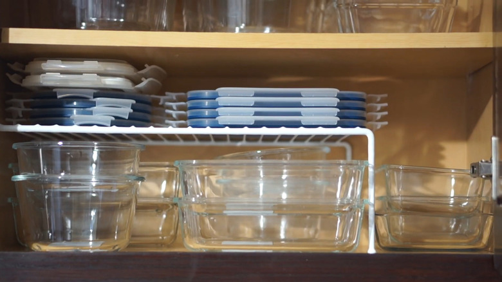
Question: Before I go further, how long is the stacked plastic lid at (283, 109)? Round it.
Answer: 22 cm

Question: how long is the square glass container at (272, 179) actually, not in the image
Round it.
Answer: 20 cm

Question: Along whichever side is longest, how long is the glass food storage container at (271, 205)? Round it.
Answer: 20 cm

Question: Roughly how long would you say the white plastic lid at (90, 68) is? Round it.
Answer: 18 cm

